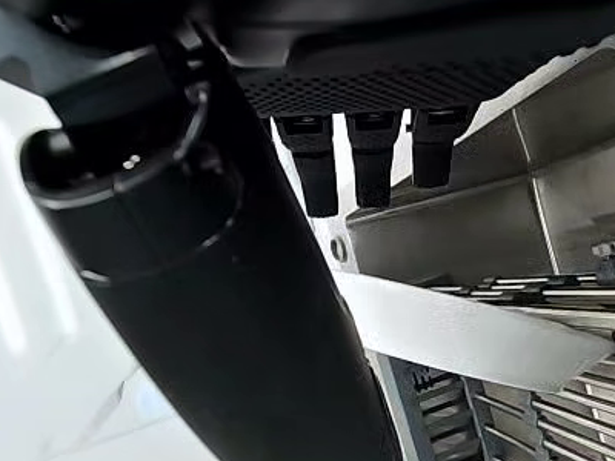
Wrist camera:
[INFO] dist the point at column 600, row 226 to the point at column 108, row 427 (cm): 52.1
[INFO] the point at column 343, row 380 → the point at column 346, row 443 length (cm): 1.1
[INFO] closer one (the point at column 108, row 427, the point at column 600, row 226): point at column 600, row 226
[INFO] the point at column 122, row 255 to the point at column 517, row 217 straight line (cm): 43.4
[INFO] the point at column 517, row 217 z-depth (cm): 42.8
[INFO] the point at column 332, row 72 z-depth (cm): 6.5
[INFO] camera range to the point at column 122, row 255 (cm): 5.3
